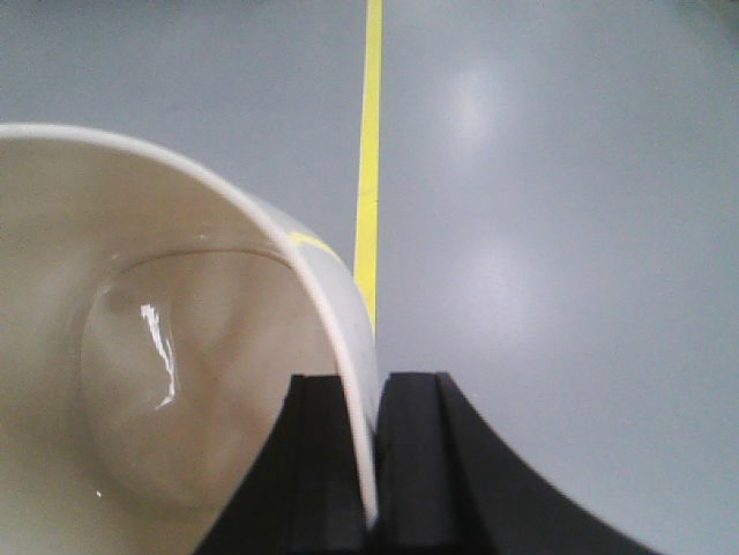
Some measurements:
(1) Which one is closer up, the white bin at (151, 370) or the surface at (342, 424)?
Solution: the surface at (342, 424)
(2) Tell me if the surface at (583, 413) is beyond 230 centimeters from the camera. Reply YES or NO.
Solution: NO
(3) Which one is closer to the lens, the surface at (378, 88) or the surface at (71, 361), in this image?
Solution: the surface at (71, 361)
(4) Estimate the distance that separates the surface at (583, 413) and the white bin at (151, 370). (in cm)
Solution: about 107.0 centimeters
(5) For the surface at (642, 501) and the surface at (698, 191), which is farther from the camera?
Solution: the surface at (698, 191)
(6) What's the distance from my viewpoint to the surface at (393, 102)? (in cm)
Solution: about 189.2 centimeters
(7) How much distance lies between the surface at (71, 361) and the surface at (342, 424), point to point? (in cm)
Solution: about 14.2 centimeters
